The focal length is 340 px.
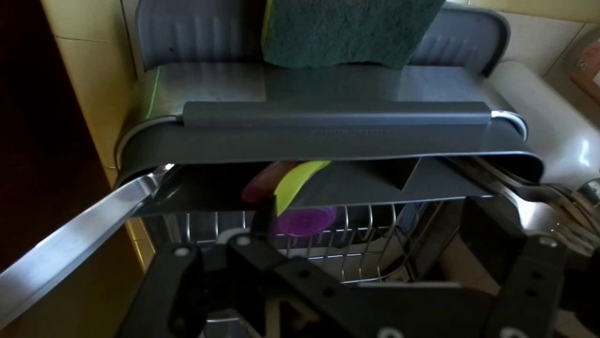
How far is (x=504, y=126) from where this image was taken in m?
0.26

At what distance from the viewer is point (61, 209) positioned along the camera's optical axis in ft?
4.03

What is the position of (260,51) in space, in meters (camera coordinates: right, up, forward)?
(-0.033, 0.093, 0.272)

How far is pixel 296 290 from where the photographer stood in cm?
8.5

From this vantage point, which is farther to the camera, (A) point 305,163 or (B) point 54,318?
(B) point 54,318

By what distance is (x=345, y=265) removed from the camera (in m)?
0.55

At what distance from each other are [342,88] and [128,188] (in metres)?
0.16

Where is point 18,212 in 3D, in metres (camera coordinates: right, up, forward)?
(-0.873, -0.131, 1.059)

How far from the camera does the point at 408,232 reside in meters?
0.48

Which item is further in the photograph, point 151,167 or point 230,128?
point 230,128

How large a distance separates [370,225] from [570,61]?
28.5cm

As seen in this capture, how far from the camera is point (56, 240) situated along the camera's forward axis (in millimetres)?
181

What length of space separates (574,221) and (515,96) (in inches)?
5.21

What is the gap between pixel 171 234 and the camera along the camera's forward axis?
0.38 m

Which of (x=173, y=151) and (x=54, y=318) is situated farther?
(x=54, y=318)

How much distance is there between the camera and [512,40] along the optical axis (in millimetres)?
357

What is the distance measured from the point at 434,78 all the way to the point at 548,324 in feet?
0.79

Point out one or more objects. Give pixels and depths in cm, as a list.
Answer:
- caddy (338, 140): 22.3 cm
- long metal handle (89, 229): 19.4 cm
- sponge (351, 33): 24.4 cm
- yellow spoon (296, 182): 19.9 cm
